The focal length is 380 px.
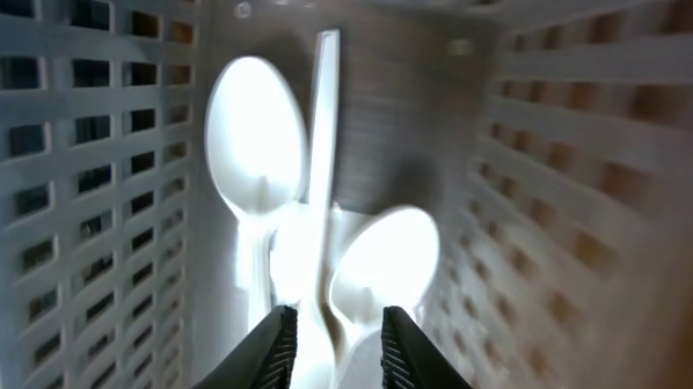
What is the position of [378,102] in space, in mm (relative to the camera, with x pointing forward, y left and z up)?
(141, -12, 34)

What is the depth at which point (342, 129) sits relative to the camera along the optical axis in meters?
0.145

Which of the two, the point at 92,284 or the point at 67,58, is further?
the point at 92,284

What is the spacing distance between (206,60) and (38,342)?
101 mm

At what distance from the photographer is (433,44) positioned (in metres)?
0.133

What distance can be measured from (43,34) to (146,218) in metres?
0.064

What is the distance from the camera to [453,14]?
0.130 meters

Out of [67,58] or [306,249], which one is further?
[306,249]

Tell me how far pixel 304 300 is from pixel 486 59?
114mm

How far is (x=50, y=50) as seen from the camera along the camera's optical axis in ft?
0.252

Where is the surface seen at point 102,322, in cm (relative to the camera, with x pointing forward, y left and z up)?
(11.1, 7.4, -3.9)

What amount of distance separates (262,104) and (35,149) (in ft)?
0.212

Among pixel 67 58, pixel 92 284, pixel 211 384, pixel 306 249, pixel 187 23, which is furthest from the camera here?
pixel 306 249

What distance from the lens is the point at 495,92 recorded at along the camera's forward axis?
12.9cm

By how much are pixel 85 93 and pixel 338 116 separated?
0.082m

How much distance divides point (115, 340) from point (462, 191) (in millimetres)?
133

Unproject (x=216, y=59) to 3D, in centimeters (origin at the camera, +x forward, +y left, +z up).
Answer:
(13.8, 4.8, 5.0)

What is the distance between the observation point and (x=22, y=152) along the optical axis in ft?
0.247

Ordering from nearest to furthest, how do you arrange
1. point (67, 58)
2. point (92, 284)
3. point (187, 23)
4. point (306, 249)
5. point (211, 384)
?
point (211, 384)
point (67, 58)
point (92, 284)
point (187, 23)
point (306, 249)

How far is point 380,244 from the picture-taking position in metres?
0.142

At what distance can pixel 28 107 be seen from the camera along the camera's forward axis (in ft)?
0.244

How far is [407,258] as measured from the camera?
0.142 m

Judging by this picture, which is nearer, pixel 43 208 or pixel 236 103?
pixel 43 208
